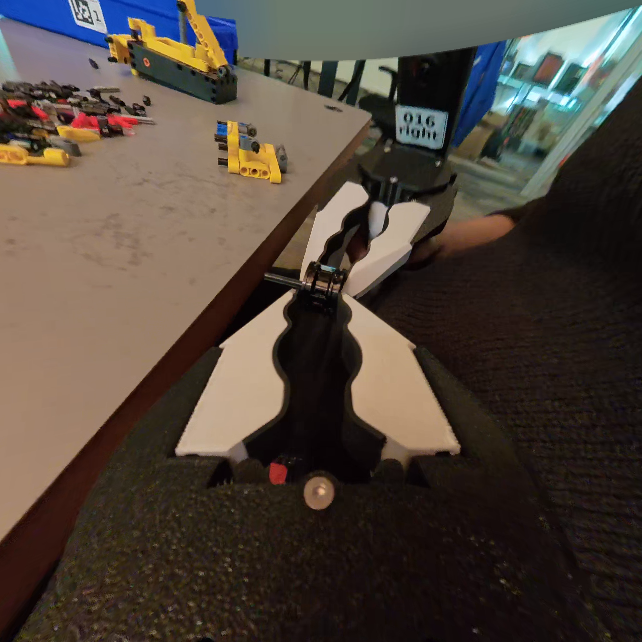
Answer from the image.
Input: Compute the depth of the larger yellow-and-black build @ <180, 66> in camera coordinates. In mm, please.
Output: around 305 mm
Input: Compute the depth of the thin black axle @ <278, 278> in camera coordinates. In mm, please.
Output: around 158 mm
Input: Distance of the grey table @ <139, 260> from the lens (mm)?
Output: around 129 mm
Input: How far into the scene is the small yellow subassembly @ <250, 152>, counting from the camera (mm)?
Output: around 216 mm
Input: In terms of depth, which comes first from the camera: the spot at <579, 78> or the spot at <228, 574>?
Output: the spot at <228, 574>
Input: When you look at this picture and think about how far things are from the camera, which would you say is nearer, the spot at <375, 151> or the spot at <229, 81>?
Output: the spot at <375, 151>
Input: Say how far the thin black axle @ <278, 278> is from the grey table @ <139, 260>. In mm, please.
Output: around 68 mm
Input: Could you check if the spot at <208, 306> is closer to the camera than 60 mm? True or false?
Output: false
